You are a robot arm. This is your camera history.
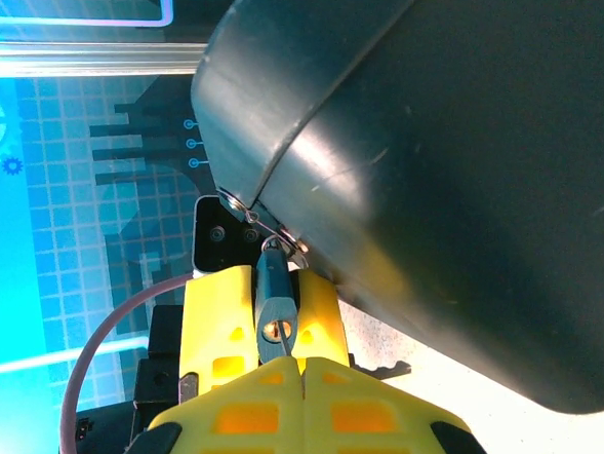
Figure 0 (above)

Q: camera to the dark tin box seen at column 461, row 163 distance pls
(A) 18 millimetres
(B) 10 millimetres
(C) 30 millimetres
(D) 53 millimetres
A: D
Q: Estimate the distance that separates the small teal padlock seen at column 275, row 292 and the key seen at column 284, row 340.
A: 14 millimetres
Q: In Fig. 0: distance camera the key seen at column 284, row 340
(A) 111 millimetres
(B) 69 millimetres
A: A
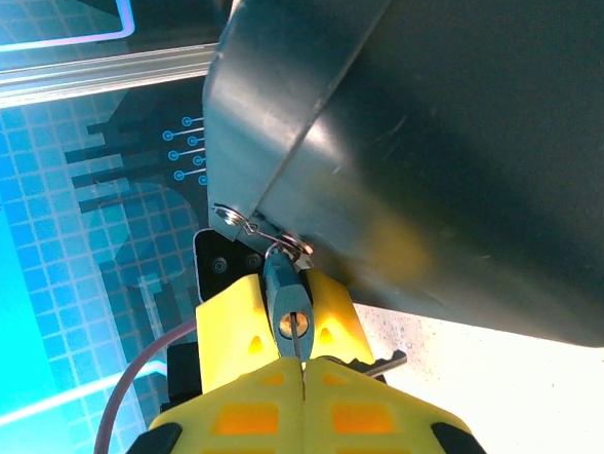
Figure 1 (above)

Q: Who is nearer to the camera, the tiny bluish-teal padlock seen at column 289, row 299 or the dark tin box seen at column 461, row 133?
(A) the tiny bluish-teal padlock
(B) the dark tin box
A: B
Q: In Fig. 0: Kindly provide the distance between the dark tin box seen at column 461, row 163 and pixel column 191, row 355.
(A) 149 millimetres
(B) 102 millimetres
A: B
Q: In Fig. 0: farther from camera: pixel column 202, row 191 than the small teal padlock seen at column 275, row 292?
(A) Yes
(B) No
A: A
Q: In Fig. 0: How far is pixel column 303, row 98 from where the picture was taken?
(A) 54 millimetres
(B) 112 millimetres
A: A
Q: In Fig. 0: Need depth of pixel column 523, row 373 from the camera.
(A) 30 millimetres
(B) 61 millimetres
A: B
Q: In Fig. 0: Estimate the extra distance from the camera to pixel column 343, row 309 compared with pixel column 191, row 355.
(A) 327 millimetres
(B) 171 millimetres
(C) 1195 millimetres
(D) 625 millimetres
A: A
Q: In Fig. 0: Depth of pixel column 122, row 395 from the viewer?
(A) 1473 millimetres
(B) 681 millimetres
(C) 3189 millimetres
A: B
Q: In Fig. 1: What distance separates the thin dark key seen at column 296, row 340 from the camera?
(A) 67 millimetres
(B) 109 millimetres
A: B
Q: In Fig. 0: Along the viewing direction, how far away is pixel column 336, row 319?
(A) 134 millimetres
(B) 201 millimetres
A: A
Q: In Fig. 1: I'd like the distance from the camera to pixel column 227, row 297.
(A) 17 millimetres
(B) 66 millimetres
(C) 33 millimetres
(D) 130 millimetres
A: D
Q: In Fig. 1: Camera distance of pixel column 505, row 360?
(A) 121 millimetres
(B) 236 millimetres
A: B
